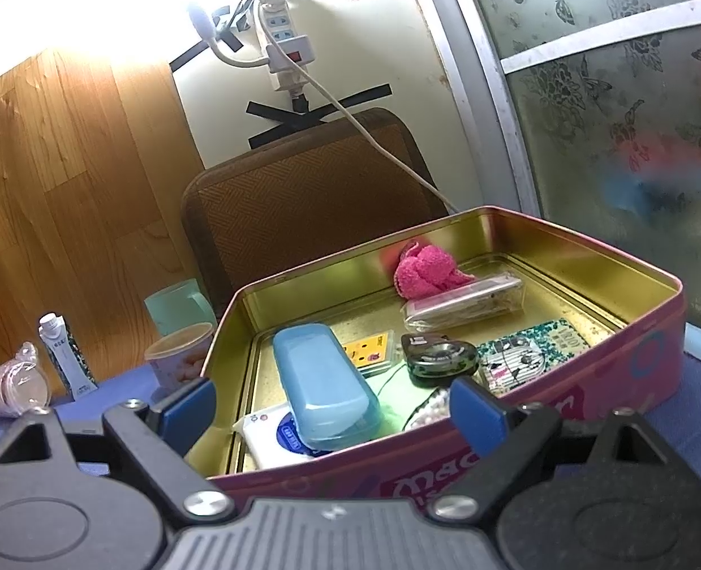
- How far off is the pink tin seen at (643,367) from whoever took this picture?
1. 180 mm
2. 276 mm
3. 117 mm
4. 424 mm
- 1.
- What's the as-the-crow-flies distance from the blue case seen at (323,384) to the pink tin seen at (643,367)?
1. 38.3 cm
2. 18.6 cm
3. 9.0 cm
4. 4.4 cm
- 2.
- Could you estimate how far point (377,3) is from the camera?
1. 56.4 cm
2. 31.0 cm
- 1.
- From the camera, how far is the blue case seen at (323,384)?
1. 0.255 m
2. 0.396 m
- 1.
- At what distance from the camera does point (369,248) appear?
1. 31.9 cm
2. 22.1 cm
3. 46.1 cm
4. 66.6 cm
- 3.
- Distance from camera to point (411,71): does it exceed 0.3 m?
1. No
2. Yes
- 2.
